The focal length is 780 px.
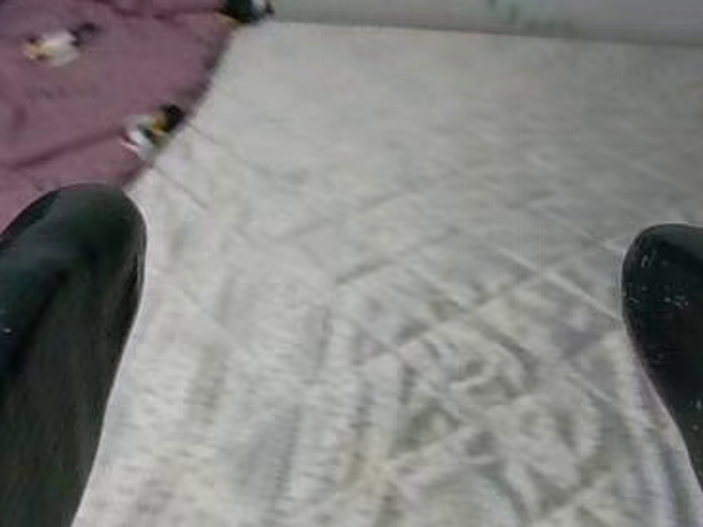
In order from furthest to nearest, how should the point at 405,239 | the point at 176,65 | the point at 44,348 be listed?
the point at 176,65 > the point at 405,239 > the point at 44,348

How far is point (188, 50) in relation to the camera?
3.882 feet

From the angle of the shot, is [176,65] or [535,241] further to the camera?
[176,65]

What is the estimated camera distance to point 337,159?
97.3 centimetres

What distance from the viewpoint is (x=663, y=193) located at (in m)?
0.917

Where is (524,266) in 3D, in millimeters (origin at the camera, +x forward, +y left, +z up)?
(792, -175, -2)

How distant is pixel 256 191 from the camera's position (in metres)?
0.904

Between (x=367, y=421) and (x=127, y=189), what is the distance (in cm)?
45.0

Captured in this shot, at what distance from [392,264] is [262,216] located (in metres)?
0.166

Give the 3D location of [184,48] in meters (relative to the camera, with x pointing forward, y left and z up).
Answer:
(1.188, 0.263, 0.337)

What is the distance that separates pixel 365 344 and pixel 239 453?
0.155m

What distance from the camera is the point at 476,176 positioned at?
37.09 inches

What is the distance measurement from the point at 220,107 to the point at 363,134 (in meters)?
0.219

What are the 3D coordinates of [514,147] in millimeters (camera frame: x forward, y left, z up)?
(1007, -213, 151)

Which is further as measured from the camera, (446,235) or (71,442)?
(446,235)

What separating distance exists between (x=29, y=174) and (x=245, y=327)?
1.150 ft

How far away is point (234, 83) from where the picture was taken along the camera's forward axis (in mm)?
1167

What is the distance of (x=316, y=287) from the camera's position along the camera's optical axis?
75.9 centimetres

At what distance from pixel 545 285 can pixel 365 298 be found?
178 millimetres

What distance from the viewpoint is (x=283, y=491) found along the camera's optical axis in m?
0.568

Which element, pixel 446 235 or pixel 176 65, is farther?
pixel 176 65

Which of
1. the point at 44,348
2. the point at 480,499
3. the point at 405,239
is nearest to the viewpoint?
the point at 44,348

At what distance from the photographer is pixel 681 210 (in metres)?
0.885
